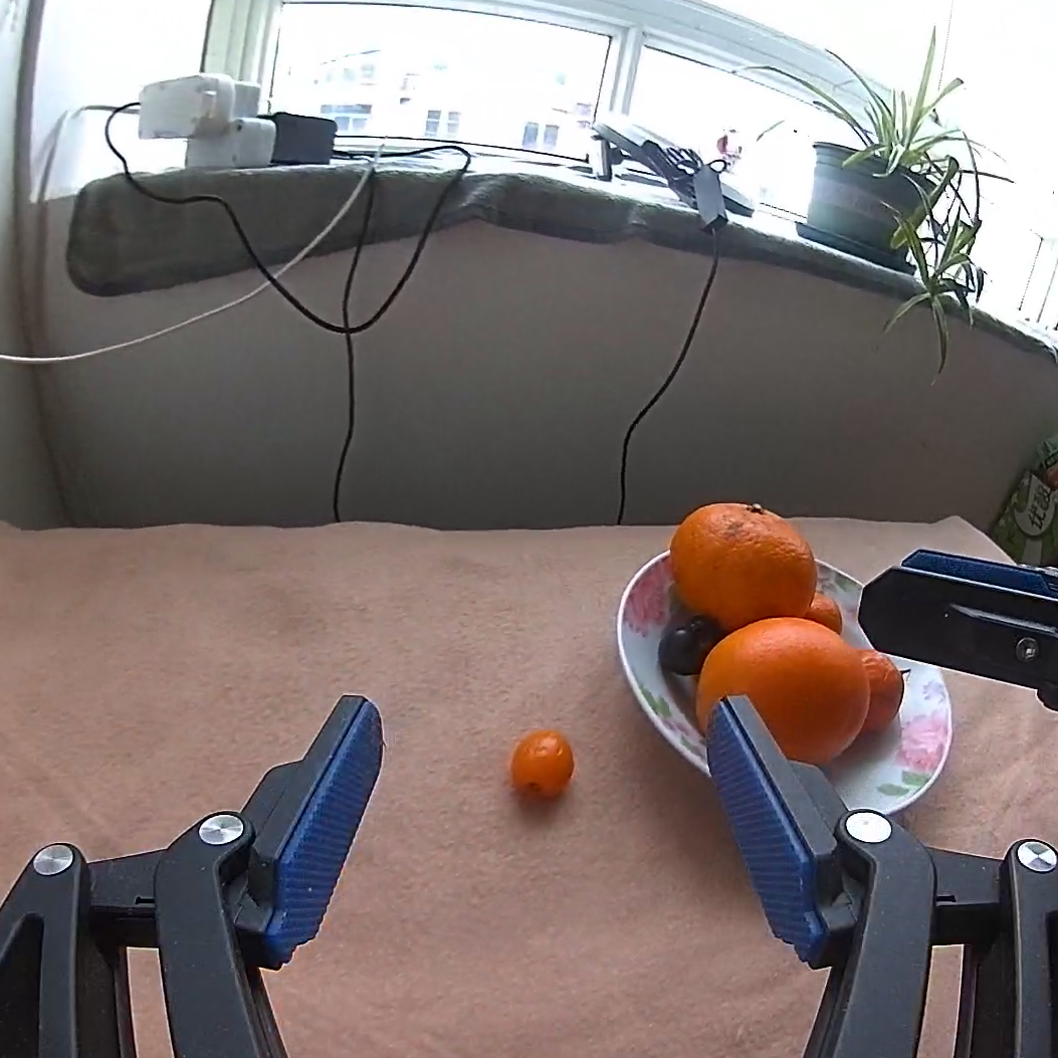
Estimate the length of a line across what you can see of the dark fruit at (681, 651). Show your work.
Real size ~ 3.0 cm
Opposite edges: (668, 671), (706, 616)
Apparent size = sqrt((706 - 668)**2 + (671 - 616)**2) = 67 px
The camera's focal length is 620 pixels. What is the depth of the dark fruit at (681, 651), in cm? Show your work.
Distance = focal length * real size / apparent size = 620 * 3.0 / 67 = 27.8 cm
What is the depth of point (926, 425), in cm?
62.4
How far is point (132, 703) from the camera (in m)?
0.223
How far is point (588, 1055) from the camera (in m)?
0.148
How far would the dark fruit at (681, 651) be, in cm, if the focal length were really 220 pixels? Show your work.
Distance = focal length * real size / apparent size = 220 * 3.0 / 67 = 9.9 cm
